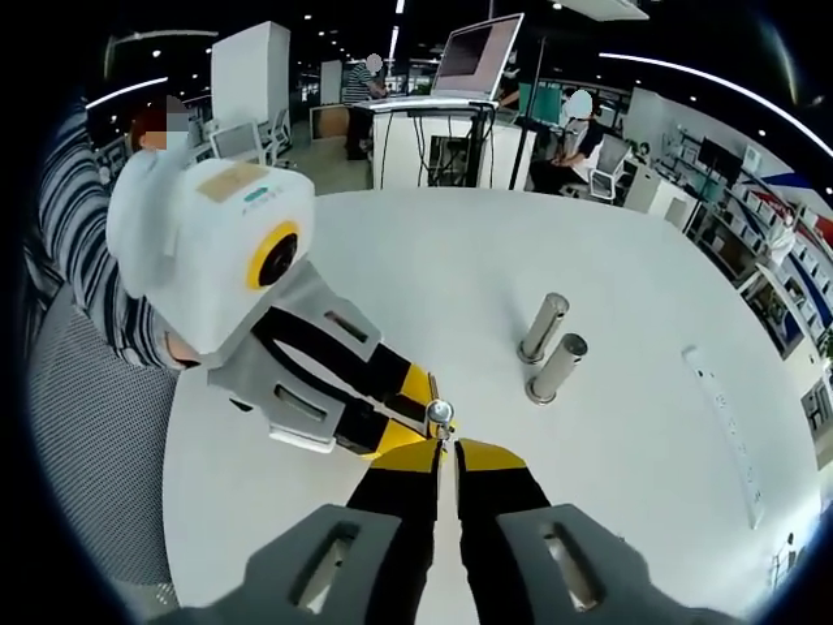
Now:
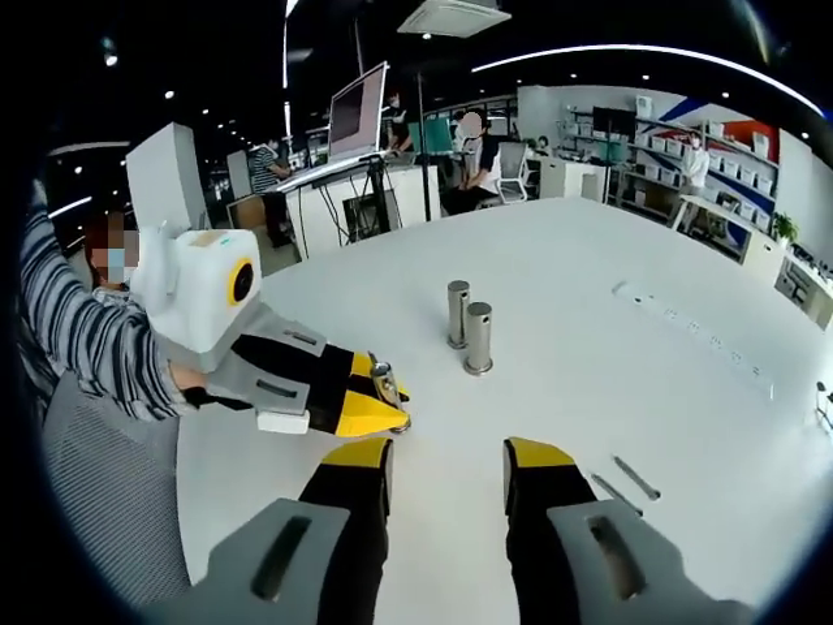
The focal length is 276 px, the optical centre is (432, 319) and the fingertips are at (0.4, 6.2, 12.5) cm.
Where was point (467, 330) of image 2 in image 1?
[548, 354]
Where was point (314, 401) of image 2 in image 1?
[346, 430]
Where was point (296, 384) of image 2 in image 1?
[327, 400]
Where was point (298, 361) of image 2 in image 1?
[338, 360]
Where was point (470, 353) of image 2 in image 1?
[539, 377]
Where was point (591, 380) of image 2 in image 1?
[635, 450]
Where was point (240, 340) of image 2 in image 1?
[265, 317]
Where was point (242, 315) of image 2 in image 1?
[273, 289]
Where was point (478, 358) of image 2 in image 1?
[545, 387]
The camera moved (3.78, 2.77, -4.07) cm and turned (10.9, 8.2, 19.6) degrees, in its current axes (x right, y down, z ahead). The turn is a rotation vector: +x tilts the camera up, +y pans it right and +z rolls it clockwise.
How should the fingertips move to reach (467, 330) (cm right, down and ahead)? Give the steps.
Same point in image 1: (548, 354)
Lens distortion: too large to triangulate
Estimated depth ≈ 22.1 cm
Right of the camera = (x − centre x) × depth ÷ focal length = (467 − 432) × 22.1 ÷ 276 = 2.8 cm
Down from the camera = (y − centre y) × depth ÷ focal length = (330 − 319) × 22.1 ÷ 276 = 0.9 cm
From the fingertips = (right, down, depth) − fingertips = (2.8, 0.9, 22.1) − (0.4, 6.2, 12.5) = (2.4, -5.3, 9.6) cm
Between the fingers? no
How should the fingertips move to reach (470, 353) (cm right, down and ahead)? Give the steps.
Same point in image 1: (539, 377)
Lens distortion: too large to triangulate
Estimated depth ≈ 23.1 cm
Right of the camera = (x − centre x) × depth ÷ focal length = (470 − 432) × 23.1 ÷ 276 = 3.2 cm
Down from the camera = (y − centre y) × depth ÷ focal length = (353 − 319) × 23.1 ÷ 276 = 2.8 cm
From the fingertips = (right, down, depth) − fingertips = (3.2, 2.8, 23.1) − (0.4, 6.2, 12.5) = (2.8, -3.4, 10.6) cm
Between the fingers? no
